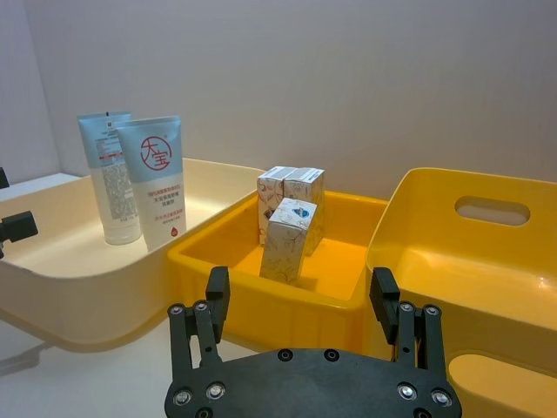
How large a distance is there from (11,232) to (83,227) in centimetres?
26.5

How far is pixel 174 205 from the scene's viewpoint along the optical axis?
0.402 m

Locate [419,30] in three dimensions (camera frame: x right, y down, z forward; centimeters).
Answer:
(15.9, -20.5, 38.9)

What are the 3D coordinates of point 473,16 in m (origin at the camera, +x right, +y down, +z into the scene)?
(0.208, -0.206, 0.362)

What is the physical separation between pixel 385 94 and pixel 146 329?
0.381 metres

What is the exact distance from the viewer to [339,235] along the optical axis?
1.585ft

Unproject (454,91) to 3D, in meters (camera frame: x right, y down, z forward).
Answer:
(0.203, -0.136, 0.394)

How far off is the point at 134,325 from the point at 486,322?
0.275m

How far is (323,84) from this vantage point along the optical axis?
1.508ft

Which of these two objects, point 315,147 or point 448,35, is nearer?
point 448,35

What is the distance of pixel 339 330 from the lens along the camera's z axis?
25.7cm

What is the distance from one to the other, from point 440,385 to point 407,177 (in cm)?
33.4

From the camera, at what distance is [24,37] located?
671 millimetres

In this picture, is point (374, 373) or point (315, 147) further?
point (315, 147)

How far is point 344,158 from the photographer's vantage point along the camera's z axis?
0.481 m

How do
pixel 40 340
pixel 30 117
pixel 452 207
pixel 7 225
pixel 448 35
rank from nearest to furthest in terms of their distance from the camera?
pixel 7 225, pixel 40 340, pixel 448 35, pixel 452 207, pixel 30 117

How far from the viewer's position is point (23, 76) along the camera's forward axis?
2.232ft

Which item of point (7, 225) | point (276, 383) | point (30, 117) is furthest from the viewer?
point (30, 117)

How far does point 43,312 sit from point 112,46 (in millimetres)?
493

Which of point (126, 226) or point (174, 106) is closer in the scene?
point (126, 226)

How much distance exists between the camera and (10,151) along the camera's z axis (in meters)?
0.687

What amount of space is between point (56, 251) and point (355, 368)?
0.468m

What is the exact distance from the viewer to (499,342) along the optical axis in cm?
17.2
